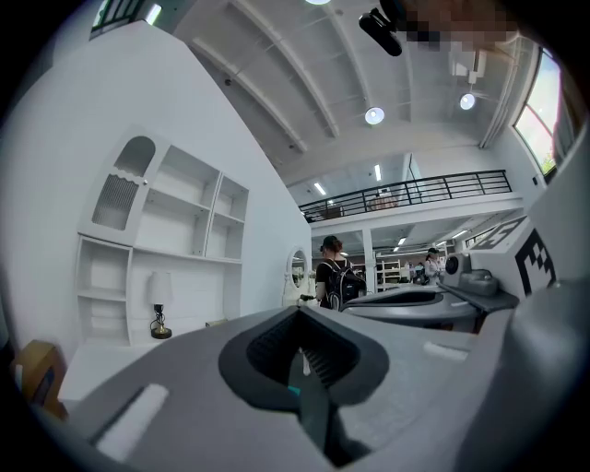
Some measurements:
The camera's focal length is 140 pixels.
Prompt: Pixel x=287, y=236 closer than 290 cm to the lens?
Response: Yes

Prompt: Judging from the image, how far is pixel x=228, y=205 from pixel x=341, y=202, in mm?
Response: 4022 mm

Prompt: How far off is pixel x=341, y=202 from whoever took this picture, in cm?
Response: 447.5 cm

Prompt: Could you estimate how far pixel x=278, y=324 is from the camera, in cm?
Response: 8.0 cm

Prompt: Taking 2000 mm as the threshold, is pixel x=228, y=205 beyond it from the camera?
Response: No

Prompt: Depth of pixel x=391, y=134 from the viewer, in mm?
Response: 3717 mm

